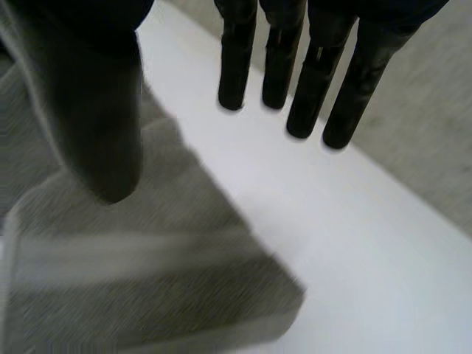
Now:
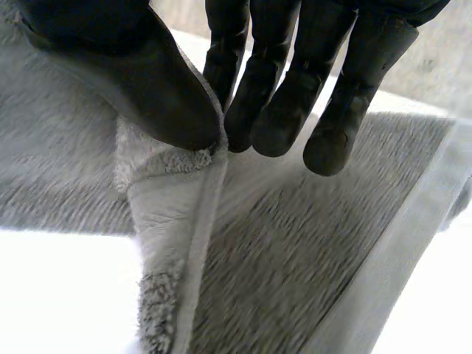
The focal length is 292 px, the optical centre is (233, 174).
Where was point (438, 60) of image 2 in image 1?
[383, 121]
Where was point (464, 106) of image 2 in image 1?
[390, 164]
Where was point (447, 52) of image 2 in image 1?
[389, 117]
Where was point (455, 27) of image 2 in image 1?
[399, 100]
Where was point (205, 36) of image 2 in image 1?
[206, 28]
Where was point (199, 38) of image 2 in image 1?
[200, 29]
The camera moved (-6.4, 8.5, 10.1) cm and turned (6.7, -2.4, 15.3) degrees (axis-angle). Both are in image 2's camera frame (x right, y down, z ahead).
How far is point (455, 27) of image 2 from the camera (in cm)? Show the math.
In image 1: (399, 100)
Lens distortion: small
With the camera's turn undone = (399, 100) rotated by (-6.7, 2.4, -15.3) degrees = (389, 92)
Parallax in x = 389 - 455 = -66 px
Pixels from centre = 389 - 233 = 156 px
Depth = (focal length · move right - pixels from centre · move ahead) / parallax = (292 · (-6.4) - 156 · 10.1) / (-66) = (-1868.8 - 1575.6) / (-66) = -3444.4 / (-66) = 52.2 cm
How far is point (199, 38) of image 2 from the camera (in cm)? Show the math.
In image 1: (200, 29)
Lens distortion: small
With the camera's turn undone = (200, 29) rotated by (-6.7, 2.4, -15.3) degrees = (183, 81)
Parallax in y = 81 - 38 = 43 px
Pixels from centre = 81 - 174 = -93 px
Depth = (focal length · move down - pixels from centre · move ahead) / parallax = (292 · 8.5 - (-93) · 10.1) / 43 = (2482 - (-939.3)) / 43 = 3421.3 / 43 = 79.6 cm
